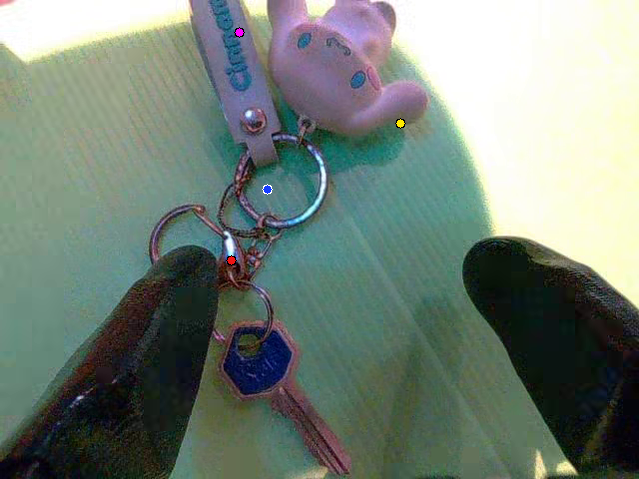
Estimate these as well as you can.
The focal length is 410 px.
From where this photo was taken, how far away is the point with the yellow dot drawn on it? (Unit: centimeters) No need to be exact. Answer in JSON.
{"result_cm": 11}
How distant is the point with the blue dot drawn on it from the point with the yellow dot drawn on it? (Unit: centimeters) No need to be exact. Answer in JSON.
{"result_cm": 4}
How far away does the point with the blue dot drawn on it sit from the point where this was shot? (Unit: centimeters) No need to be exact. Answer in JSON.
{"result_cm": 12}
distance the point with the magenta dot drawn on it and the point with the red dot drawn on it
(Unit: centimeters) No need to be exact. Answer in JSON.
{"result_cm": 6}
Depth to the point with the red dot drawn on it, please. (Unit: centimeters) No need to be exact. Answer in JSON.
{"result_cm": 11}
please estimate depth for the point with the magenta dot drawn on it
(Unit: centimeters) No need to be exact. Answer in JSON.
{"result_cm": 10}
